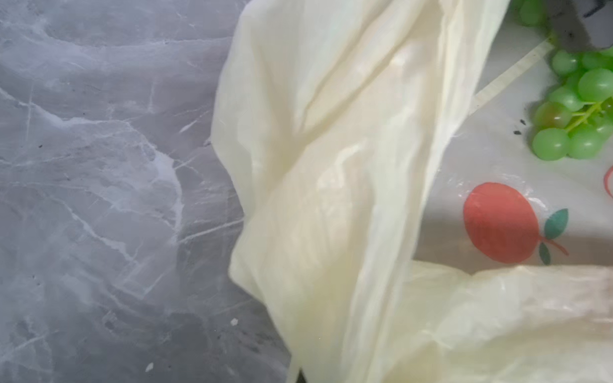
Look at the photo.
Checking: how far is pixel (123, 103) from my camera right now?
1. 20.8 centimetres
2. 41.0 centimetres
1

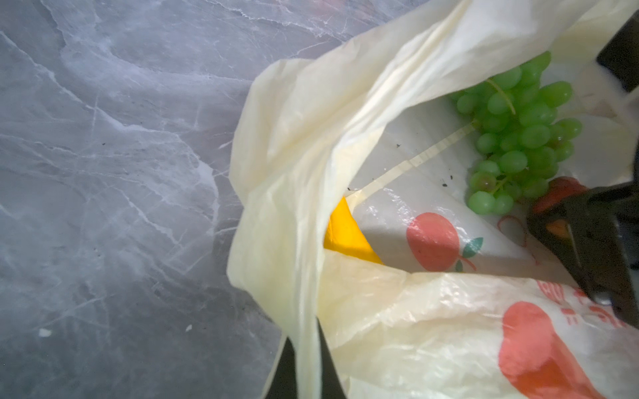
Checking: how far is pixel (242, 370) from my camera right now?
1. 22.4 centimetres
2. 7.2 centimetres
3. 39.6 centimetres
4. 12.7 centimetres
4

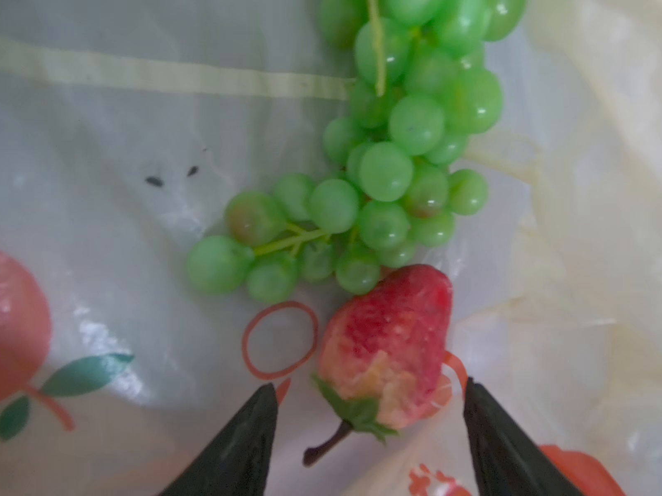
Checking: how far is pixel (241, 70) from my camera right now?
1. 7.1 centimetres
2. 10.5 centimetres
2

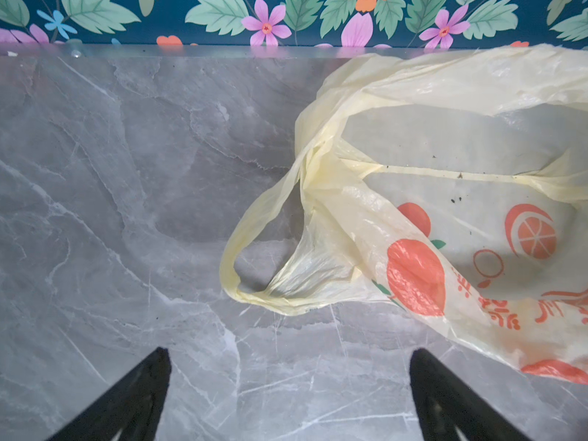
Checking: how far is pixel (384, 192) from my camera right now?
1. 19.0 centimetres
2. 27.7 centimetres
2

